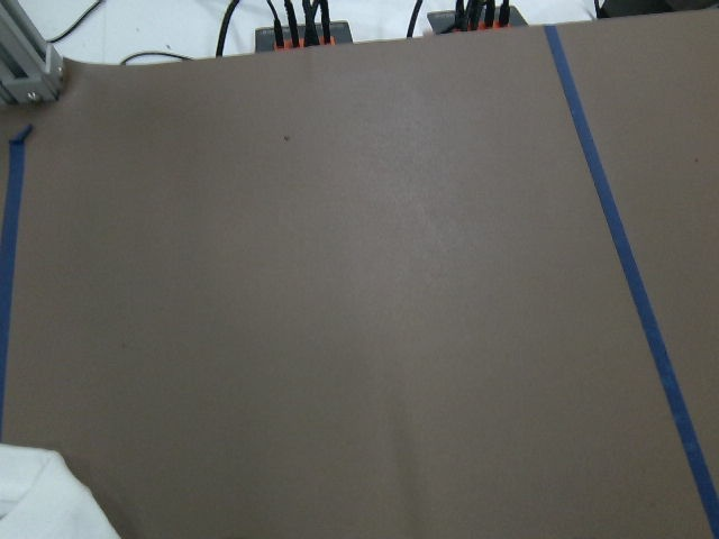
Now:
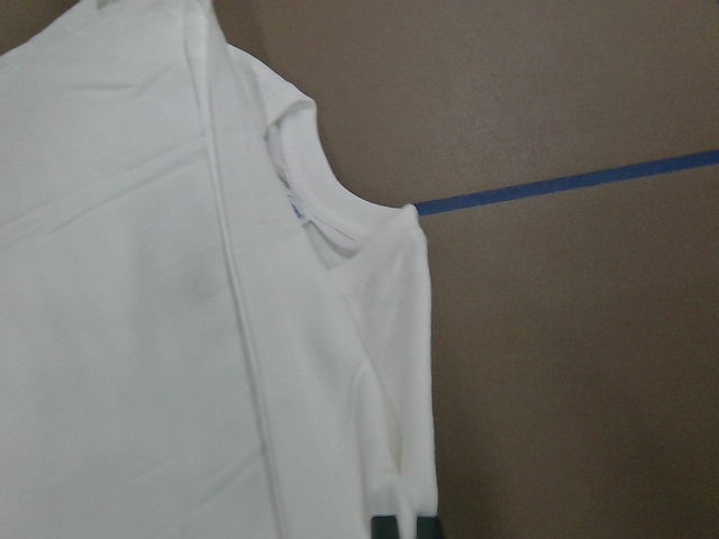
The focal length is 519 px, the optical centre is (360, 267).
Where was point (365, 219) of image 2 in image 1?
out of view
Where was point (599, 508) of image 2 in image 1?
out of view
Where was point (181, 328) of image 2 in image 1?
out of view
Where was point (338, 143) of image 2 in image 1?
out of view
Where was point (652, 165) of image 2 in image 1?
out of view
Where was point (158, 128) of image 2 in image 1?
out of view
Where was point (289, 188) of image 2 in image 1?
out of view
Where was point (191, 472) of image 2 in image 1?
out of view
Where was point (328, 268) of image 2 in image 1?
out of view
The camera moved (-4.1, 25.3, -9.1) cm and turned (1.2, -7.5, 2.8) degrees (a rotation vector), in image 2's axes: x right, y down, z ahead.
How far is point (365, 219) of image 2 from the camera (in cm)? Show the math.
In image 1: out of view, so can't triangulate
Estimated depth: about 32.9 cm
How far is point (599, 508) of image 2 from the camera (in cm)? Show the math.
In image 1: out of view, so can't triangulate
Estimated depth: about 26.7 cm
